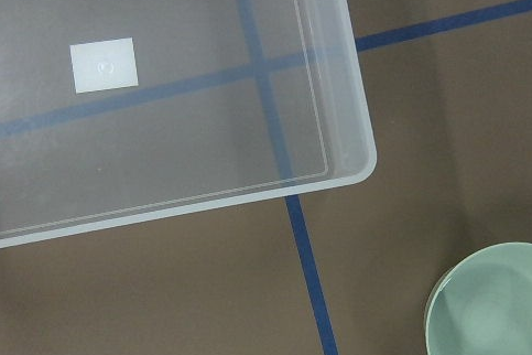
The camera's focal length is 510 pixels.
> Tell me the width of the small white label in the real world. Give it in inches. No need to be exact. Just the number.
2
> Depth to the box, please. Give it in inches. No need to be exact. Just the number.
12
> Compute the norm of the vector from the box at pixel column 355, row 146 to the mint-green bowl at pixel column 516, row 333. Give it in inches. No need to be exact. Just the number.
8
